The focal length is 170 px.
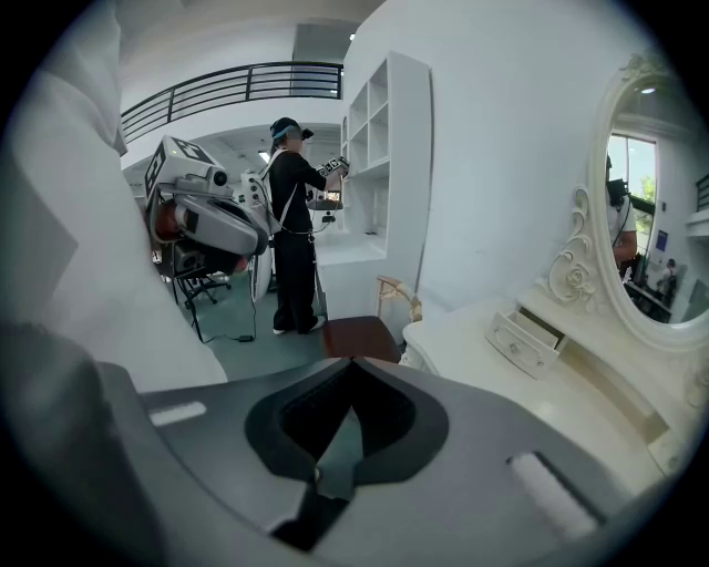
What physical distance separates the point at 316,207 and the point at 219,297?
1.812m

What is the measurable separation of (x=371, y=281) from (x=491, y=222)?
2.256 feet

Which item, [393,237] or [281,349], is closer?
[393,237]

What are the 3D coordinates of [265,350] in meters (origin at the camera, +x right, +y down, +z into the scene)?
(-0.758, 0.602, 1.274)

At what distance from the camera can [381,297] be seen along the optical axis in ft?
3.023

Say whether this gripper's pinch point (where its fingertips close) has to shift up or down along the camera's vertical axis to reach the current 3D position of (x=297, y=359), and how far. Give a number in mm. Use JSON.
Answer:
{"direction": "down", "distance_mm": 574}

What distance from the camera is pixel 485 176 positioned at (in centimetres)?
53.7

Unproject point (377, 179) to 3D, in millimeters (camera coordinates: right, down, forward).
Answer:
(216, -933, 1410)

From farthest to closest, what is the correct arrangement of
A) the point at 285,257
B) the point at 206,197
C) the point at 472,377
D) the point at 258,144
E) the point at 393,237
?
the point at 258,144
the point at 285,257
the point at 393,237
the point at 472,377
the point at 206,197

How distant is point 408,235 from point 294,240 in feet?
2.373

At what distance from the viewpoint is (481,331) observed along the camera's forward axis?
15.62 inches

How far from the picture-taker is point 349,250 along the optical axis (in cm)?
107.3

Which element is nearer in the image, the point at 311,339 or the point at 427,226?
the point at 427,226

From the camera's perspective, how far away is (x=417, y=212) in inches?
35.69

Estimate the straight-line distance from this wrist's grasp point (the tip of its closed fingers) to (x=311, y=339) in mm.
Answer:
1438

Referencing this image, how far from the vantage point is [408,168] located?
0.786 m

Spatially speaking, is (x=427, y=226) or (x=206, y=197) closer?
(x=206, y=197)

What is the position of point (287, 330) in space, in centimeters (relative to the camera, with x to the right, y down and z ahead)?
(-62.4, 47.3, 147.6)

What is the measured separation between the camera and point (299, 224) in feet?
3.397

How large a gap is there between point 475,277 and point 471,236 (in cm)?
19.4

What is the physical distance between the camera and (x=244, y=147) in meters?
2.890

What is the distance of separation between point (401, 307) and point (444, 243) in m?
0.537

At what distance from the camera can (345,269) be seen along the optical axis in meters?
0.913

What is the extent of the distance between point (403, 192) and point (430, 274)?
51.9 centimetres

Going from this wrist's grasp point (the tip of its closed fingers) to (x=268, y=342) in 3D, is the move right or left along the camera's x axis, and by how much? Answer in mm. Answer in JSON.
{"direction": "left", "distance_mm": 754}

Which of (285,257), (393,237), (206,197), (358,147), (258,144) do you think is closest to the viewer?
(206,197)

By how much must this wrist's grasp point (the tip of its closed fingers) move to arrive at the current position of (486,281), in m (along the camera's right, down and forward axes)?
(0.596, -0.046, 0.522)
